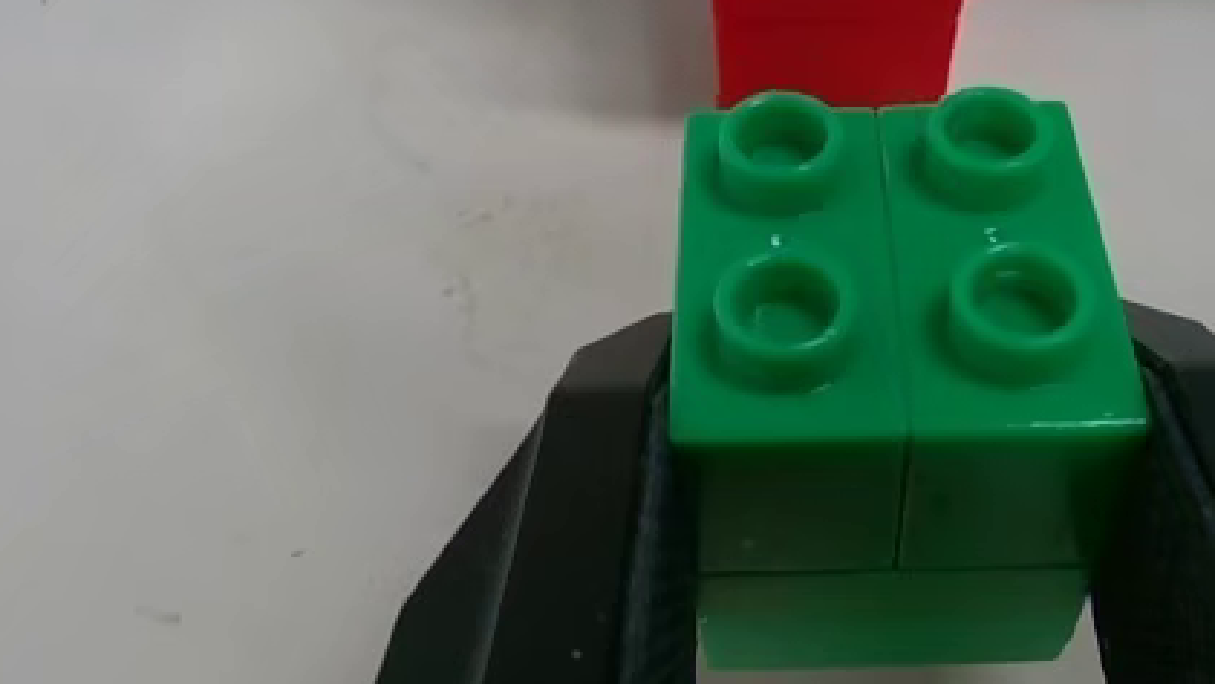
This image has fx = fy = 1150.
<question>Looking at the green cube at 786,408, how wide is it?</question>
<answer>~0.6 in</answer>
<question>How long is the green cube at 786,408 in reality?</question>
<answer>~1.5 in</answer>
